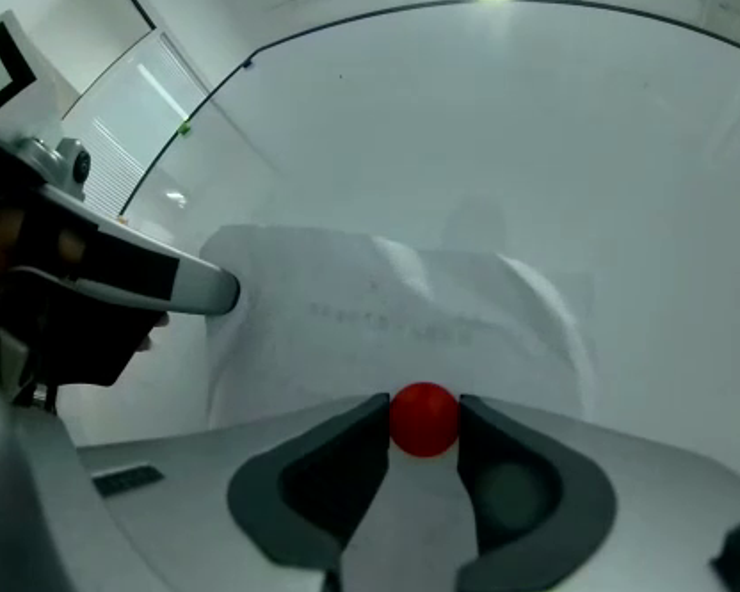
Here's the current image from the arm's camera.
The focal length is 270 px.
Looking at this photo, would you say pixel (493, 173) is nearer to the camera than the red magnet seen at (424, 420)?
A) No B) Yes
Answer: A
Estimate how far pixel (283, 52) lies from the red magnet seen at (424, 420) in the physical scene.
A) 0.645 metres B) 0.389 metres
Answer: A
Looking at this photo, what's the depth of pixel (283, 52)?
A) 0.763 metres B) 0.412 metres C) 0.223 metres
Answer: B
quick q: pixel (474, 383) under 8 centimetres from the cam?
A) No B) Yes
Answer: A
